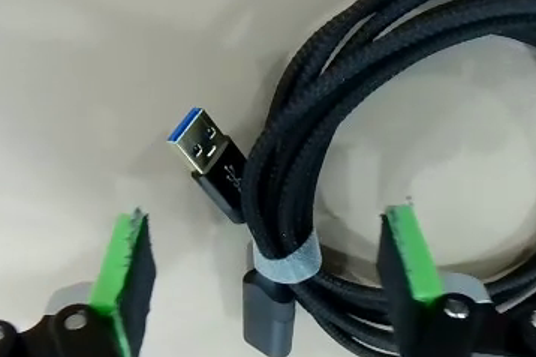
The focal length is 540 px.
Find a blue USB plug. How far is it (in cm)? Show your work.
Pixel: (202, 152)
Endpoints: (198, 182), (238, 148)
Size in pixels = sqrt((238 - 198)^2 + (182 - 148)^2) = 52 px
True size: about 1.4 cm
Distance = focal length * true size / size in pixels = 540 * 1.4 / 52 = 14.5 cm
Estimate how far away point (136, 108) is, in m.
0.147
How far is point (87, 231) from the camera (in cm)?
16.1
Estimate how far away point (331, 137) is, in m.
0.140
